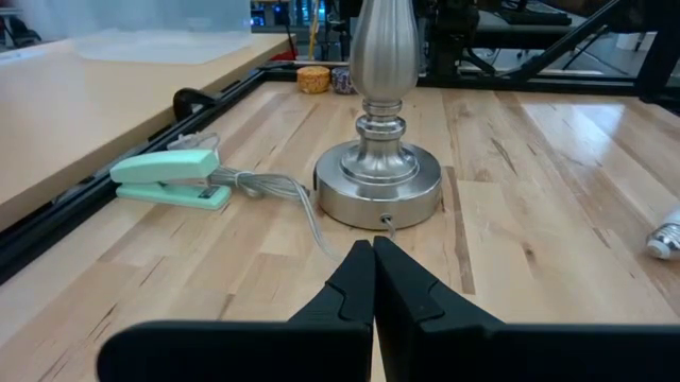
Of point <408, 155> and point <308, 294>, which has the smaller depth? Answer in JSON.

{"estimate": "point <308, 294>"}

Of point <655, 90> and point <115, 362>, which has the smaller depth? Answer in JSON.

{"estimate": "point <115, 362>"}

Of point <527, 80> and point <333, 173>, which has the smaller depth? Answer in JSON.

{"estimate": "point <333, 173>"}

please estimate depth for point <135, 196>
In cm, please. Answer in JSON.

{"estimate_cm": 33.4}

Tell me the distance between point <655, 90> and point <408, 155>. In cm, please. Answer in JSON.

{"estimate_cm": 52.8}

